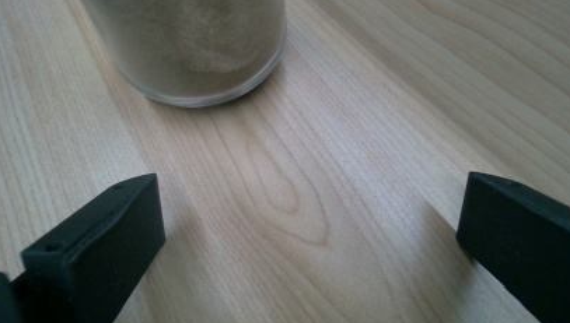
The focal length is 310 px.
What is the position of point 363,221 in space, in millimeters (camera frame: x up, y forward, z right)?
(-25, 126, 32)

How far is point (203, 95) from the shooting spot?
0.14 metres

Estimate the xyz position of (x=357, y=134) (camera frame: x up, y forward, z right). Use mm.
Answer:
(13, 144, 34)

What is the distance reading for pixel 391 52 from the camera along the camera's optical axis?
167 millimetres

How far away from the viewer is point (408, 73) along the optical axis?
0.526 ft

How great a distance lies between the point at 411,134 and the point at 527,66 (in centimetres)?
8.1

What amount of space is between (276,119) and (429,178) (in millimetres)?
74

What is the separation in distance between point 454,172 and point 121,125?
0.16 m

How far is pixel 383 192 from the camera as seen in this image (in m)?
0.13

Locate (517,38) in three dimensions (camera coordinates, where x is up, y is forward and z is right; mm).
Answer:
(69, 172, 131)

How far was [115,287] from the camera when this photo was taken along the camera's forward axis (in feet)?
0.22

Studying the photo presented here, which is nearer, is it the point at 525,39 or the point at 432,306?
the point at 432,306

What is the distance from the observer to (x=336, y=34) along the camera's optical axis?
6.81 inches

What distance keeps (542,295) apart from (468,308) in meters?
0.05

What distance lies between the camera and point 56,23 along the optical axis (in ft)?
0.58

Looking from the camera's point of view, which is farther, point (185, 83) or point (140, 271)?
point (185, 83)

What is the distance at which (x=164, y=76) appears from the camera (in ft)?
0.42

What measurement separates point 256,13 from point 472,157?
114 millimetres

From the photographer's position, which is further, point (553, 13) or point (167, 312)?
point (553, 13)

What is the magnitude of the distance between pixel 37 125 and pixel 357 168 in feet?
0.51

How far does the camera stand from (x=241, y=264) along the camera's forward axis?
0.390 feet

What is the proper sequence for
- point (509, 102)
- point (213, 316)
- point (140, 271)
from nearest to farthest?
point (140, 271), point (213, 316), point (509, 102)

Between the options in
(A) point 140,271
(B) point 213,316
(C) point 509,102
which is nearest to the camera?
(A) point 140,271
